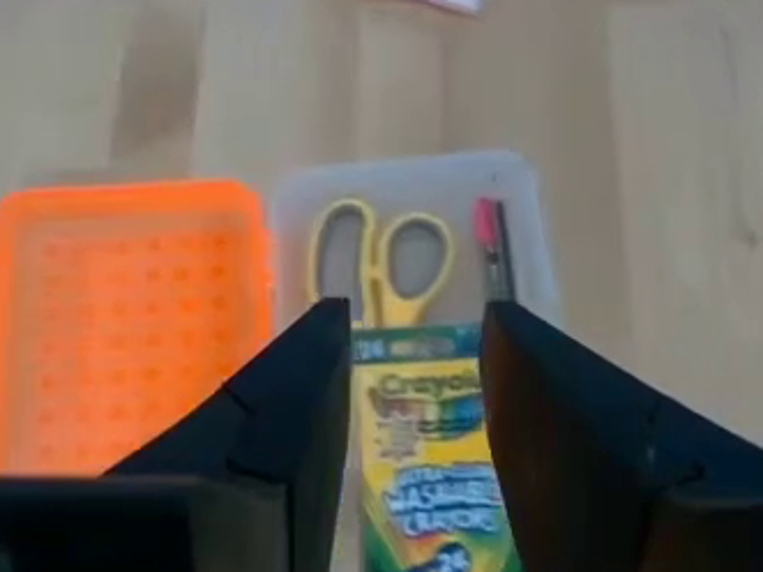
Q1. If the photo were rotated 180 degrees, which side of the yellow-handled scissors near (381, 266) would the orange lid near (107, 317) be on, left or right?
A1. right

Q2. A tight bounding box around the orange lid near (107, 317) must grow to also include the yellow-handled scissors near (381, 266). Which side edge has to be pushed outward, the left or right one?
A2. right

